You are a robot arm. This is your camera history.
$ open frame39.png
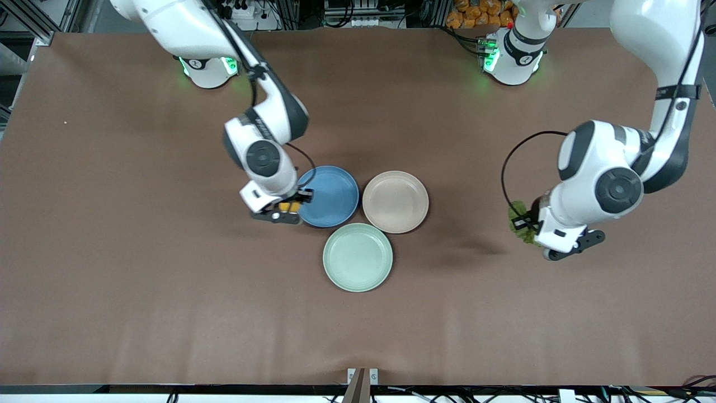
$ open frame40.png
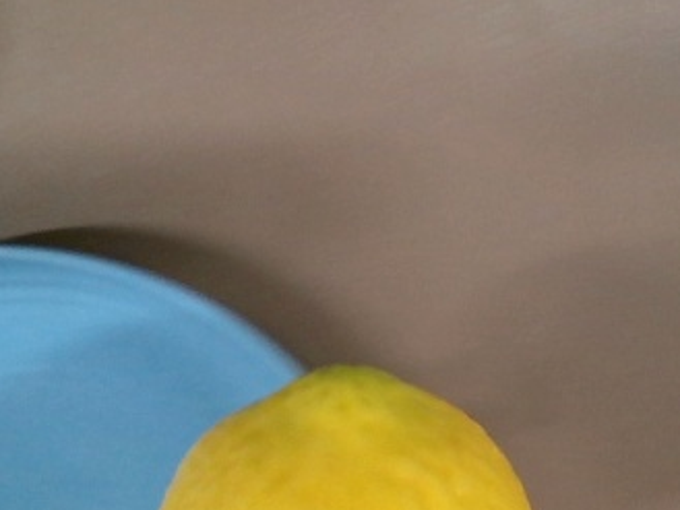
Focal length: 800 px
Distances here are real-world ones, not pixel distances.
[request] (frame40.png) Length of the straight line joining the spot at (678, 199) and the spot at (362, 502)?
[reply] 14.8 cm
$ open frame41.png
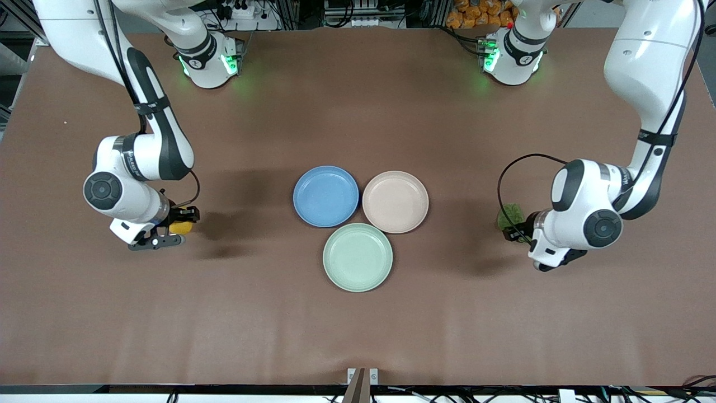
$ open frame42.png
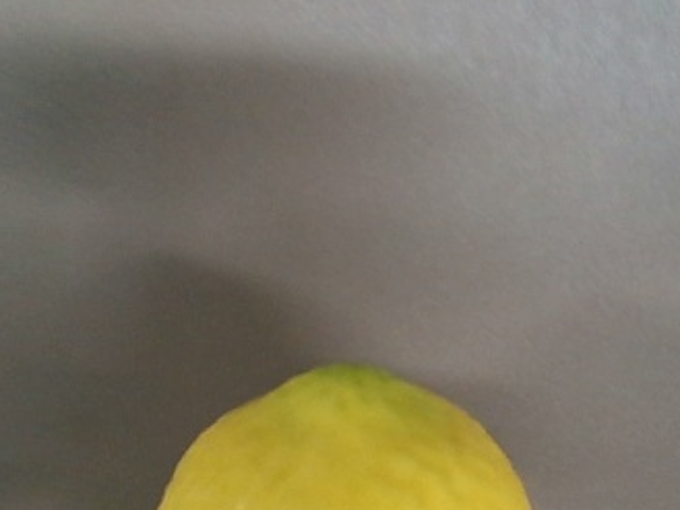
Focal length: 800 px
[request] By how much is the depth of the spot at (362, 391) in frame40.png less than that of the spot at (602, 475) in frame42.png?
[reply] 9.1 cm
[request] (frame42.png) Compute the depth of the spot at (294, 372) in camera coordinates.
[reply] 21.3 cm
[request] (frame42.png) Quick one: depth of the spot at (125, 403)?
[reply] 21.7 cm
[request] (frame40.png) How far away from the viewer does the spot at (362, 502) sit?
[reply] 10.7 cm
